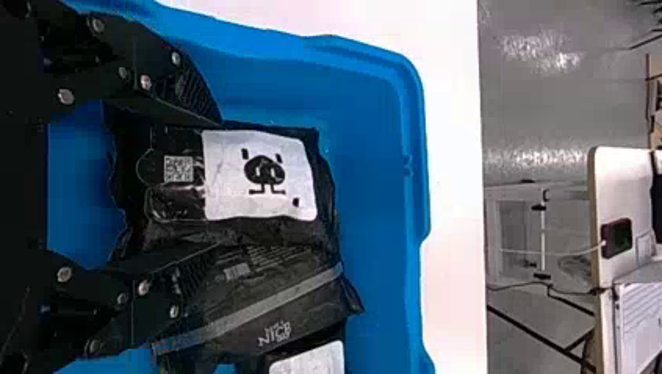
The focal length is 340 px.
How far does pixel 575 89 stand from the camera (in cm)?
237.6

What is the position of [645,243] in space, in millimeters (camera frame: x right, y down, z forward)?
(856, 154, 912)

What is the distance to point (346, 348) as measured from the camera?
0.268 meters

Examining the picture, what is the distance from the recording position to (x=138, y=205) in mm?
159

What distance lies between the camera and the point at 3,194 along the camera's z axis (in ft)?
0.256

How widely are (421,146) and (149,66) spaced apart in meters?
0.160

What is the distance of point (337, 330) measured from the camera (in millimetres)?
245

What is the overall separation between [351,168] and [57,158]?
0.586 ft

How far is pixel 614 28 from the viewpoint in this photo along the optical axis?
276.9cm

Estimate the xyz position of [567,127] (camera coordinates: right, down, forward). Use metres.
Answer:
(1.630, -0.411, 2.309)

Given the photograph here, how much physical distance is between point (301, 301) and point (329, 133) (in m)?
0.128

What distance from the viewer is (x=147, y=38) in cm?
12.5

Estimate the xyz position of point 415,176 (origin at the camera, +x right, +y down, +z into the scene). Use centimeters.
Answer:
(5.5, -0.7, 22.2)

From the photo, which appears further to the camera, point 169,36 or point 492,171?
point 492,171

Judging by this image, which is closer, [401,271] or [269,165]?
[269,165]

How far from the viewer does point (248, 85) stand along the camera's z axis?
197mm

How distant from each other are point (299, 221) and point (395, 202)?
0.067m

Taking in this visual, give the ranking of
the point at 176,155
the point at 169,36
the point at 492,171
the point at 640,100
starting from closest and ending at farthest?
1. the point at 169,36
2. the point at 176,155
3. the point at 492,171
4. the point at 640,100

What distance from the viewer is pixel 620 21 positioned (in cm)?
284.1

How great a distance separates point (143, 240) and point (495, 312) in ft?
5.999

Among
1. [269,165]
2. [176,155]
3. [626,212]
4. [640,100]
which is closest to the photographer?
[176,155]

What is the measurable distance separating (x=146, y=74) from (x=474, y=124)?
348mm

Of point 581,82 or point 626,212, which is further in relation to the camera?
point 581,82
